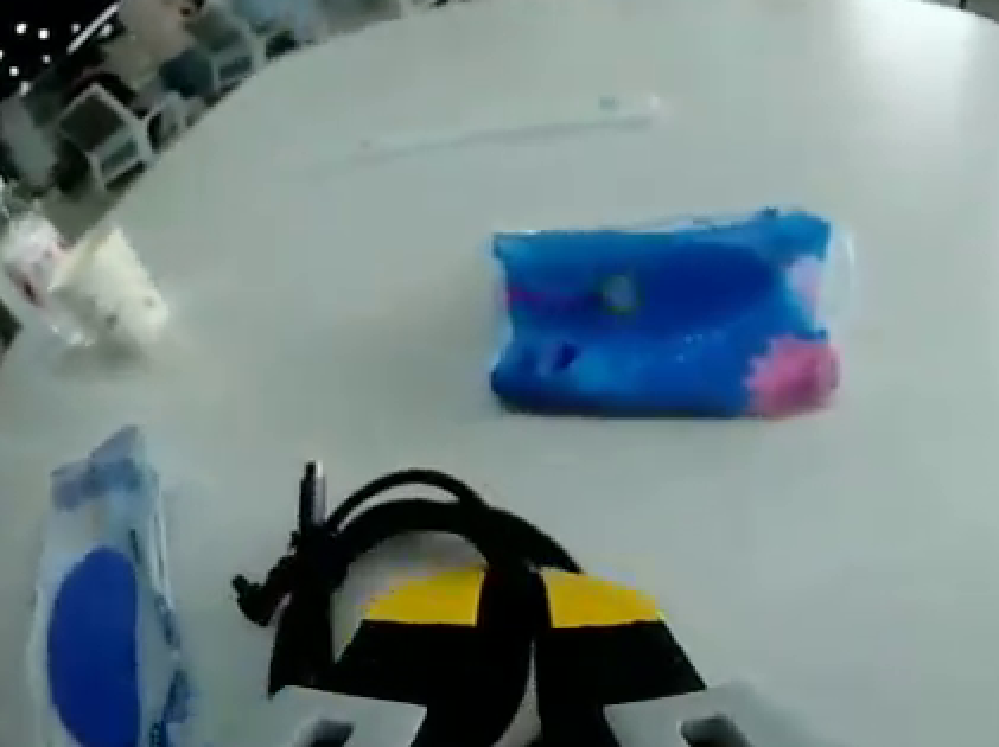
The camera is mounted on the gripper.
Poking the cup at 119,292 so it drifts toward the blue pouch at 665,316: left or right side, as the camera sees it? left
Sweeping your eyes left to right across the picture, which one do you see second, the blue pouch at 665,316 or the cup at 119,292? the blue pouch
